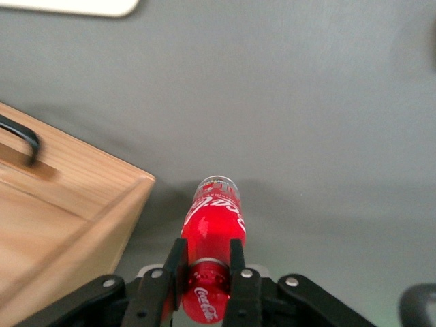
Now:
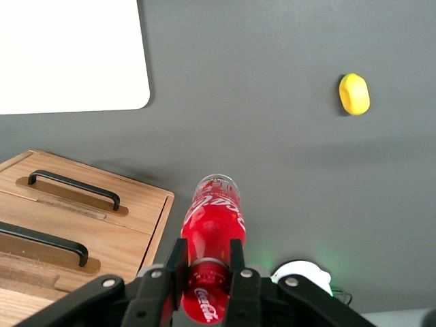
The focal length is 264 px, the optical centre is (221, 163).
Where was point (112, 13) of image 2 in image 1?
out of view
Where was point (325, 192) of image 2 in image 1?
[397, 202]
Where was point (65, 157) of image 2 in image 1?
out of view
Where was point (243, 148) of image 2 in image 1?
[277, 110]
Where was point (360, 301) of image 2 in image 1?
out of view
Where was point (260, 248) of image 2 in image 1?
hidden
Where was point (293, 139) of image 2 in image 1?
[358, 104]
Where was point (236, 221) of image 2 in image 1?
moved
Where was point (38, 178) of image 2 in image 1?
out of view
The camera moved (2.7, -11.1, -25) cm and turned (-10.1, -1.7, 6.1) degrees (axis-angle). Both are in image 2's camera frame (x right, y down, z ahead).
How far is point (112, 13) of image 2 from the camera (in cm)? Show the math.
In image 1: out of view, so can't triangulate
Depth by eye ≈ 48.0 cm
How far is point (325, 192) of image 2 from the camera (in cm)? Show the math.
In image 1: (397, 202)
Lens distortion: small
Without the rotation = (397, 202) rotated by (10.1, 1.7, -6.1) degrees = (408, 136)
Shift in x = 408 − 325 = 83 px
Pixels from centre = 408 − 221 = 187 px
Depth = (focal length × move right − pixels from centre × move ahead) ÷ shift = (264 × 2.7 − 187 × (-25)) ÷ 83 = (712.8 − (-4675)) ÷ 83 = 5387.8 ÷ 83 = 64.9 cm
